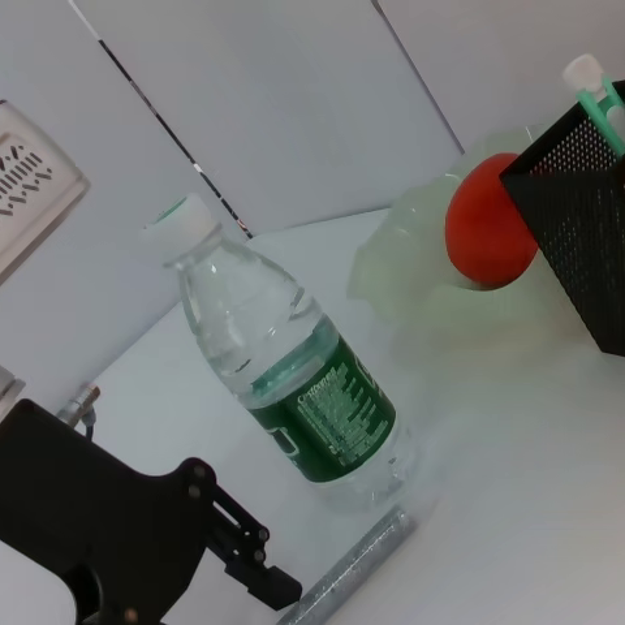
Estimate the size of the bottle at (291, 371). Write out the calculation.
True size: about 17.9 cm
Edges: (168, 209), (388, 498)
Apparent size = sqrt((388 - 168)^2 + (498 - 209)^2) = 363 px
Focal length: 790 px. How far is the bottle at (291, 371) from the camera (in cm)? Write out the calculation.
Distance = focal length * true size / apparent size = 790 * 17.9 / 363 = 39.0 cm
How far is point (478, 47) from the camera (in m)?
0.579
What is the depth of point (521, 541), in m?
0.328
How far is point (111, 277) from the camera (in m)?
0.903
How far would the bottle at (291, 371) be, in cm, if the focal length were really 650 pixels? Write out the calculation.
Distance = focal length * true size / apparent size = 650 * 17.9 / 363 = 32.1 cm
